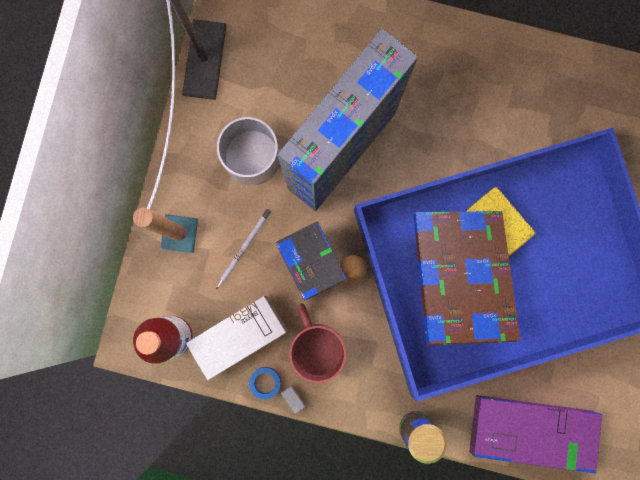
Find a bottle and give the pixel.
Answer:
[162, 339]

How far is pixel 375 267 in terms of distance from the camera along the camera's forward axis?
1.137 metres

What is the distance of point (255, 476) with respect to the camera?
2035mm

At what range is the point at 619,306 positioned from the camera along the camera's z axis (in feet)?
3.950

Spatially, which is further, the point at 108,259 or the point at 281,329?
the point at 108,259

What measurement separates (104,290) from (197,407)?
0.786 metres

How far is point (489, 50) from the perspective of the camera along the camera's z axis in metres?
1.237

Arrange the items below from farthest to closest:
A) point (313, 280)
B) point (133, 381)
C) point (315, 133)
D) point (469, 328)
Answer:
point (133, 381) > point (469, 328) > point (313, 280) > point (315, 133)

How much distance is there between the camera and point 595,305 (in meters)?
1.204

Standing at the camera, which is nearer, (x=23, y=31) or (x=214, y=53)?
(x=214, y=53)

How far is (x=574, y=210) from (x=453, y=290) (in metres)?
0.260

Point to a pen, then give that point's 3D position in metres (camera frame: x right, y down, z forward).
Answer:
[244, 247], at (-0.118, 0.012, 1.206)

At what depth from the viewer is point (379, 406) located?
3.926 ft

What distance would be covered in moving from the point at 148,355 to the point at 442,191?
0.512 metres

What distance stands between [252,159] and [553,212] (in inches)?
18.89

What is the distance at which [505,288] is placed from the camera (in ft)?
3.687

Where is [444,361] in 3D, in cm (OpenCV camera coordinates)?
(19.2, 18.8, 119.8)

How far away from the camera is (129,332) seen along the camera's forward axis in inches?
47.46

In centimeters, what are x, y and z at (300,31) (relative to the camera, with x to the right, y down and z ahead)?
(-3.1, -33.4, 124.0)
